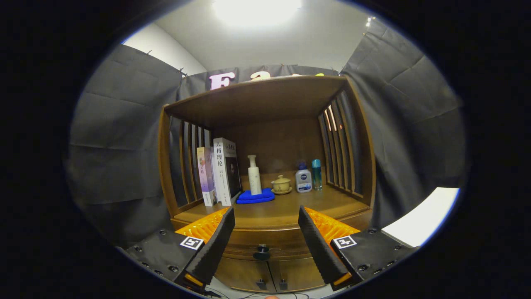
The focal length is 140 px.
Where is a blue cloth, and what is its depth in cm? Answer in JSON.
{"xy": [246, 198], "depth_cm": 44.2}
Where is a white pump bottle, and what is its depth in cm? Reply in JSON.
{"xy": [255, 184], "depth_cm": 50.3}
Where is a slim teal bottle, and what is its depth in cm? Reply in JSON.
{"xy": [316, 163], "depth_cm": 50.3}
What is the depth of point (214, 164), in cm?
46.3
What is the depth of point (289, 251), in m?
0.24
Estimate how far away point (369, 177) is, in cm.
24.5
